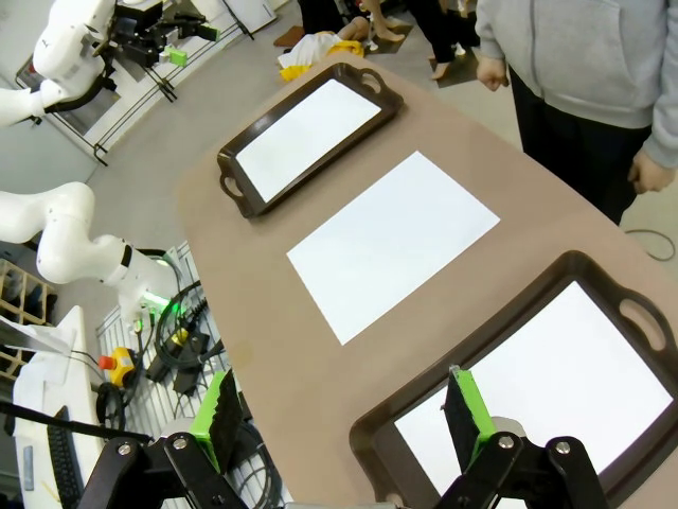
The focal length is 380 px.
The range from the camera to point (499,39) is 0.60 m.
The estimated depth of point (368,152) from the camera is 0.70 m.
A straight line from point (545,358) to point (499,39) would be 0.58 m long.
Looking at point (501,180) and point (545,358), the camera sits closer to point (545,358).
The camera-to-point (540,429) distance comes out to 0.38 m.
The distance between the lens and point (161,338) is 0.87 m.
